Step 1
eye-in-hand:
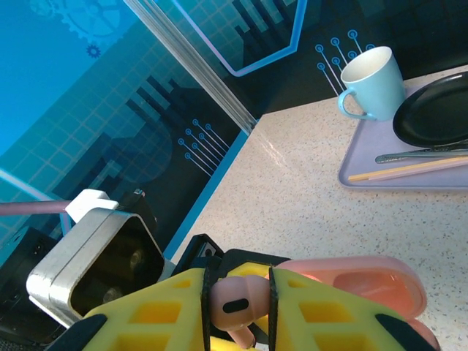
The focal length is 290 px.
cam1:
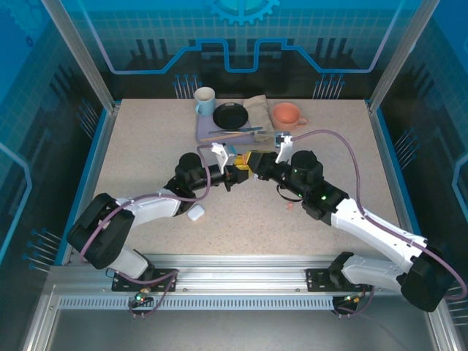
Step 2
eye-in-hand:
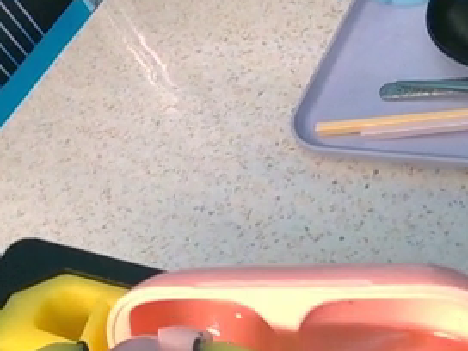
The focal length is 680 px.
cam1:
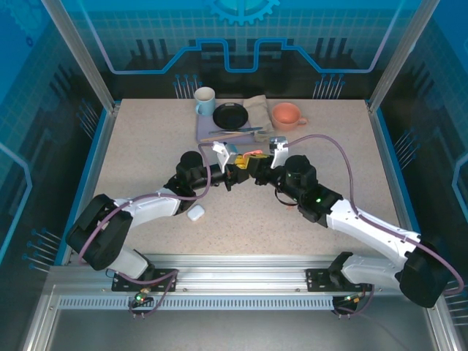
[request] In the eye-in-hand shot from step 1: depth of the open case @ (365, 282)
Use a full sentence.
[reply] The open case @ (365, 282) is at a depth of 3.9 in.
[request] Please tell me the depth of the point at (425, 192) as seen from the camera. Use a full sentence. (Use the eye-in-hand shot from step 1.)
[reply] From the lens, the point at (425, 192) is about 14.9 in away.
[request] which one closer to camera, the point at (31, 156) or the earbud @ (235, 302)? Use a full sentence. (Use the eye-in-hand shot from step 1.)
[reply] Looking at the point at (31, 156) and the earbud @ (235, 302), what sits nearer the lens is the earbud @ (235, 302).
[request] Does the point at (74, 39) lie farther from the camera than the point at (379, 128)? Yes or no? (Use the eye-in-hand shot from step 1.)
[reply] Yes.
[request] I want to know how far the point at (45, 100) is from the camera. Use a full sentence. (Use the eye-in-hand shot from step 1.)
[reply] The point at (45, 100) lies at roughly 23.8 in from the camera.
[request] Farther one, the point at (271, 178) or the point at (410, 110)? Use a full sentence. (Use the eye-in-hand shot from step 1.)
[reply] Of the pair the point at (271, 178) and the point at (410, 110), the one farther out is the point at (271, 178).
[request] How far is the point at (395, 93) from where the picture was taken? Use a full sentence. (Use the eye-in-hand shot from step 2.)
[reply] The range from the camera to the point at (395, 93) is 18.7 in.
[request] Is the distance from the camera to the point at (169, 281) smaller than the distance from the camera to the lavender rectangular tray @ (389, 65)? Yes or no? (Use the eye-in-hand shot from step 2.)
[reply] Yes.
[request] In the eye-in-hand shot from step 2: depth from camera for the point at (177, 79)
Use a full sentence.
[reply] Measured from the camera, the point at (177, 79) is 24.2 in away.
